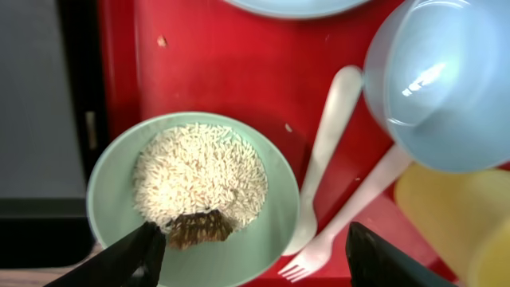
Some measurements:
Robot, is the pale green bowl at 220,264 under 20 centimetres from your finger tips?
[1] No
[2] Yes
[2] Yes
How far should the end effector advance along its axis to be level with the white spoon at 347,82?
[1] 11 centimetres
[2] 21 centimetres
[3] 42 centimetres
[1] 11 centimetres
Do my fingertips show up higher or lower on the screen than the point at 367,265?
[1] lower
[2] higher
[2] higher
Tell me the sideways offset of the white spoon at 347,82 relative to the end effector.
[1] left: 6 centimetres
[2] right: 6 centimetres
[2] right: 6 centimetres
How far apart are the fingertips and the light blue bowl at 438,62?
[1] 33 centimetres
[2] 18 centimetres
[2] 18 centimetres
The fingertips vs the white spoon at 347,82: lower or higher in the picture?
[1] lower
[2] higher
[1] lower
